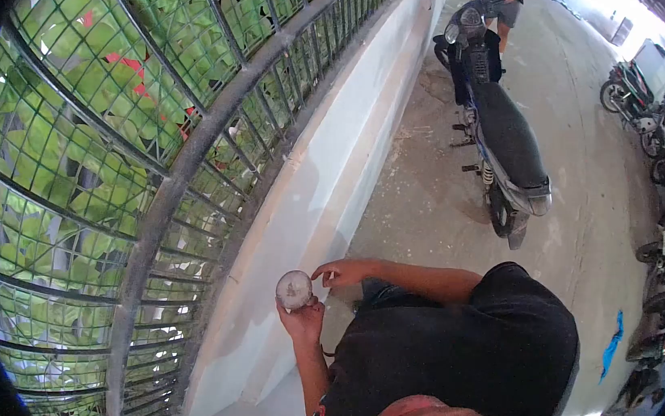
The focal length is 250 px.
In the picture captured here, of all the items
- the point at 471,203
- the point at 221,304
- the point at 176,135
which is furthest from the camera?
the point at 471,203

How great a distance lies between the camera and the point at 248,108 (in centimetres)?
47.2

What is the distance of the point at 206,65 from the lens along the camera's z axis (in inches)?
11.62

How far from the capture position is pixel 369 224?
1600 mm

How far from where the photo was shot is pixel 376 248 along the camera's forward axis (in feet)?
5.113

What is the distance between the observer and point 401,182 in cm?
164.7

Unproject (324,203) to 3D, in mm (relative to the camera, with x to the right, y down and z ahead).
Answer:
(-32, -18, 932)

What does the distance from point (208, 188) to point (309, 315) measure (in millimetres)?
352

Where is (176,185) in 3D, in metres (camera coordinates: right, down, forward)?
(-0.229, -0.029, 0.309)

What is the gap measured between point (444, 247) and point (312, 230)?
3.203 feet

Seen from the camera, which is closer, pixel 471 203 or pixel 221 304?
pixel 221 304

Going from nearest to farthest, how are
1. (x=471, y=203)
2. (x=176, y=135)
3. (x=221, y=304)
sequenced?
(x=176, y=135) → (x=221, y=304) → (x=471, y=203)

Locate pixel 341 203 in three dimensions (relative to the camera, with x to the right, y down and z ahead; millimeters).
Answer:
(34, -19, 978)

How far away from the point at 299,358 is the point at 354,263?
0.260 metres

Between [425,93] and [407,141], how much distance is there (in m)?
0.518

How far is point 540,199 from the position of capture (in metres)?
0.757

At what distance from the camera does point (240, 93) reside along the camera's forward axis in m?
0.353

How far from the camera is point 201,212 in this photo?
45.2 centimetres

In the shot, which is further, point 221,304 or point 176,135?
point 221,304

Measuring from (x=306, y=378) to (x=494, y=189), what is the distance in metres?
1.355

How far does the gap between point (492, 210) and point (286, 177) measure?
137.0cm

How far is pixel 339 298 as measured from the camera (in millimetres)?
1486

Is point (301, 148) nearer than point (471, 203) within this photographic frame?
Yes
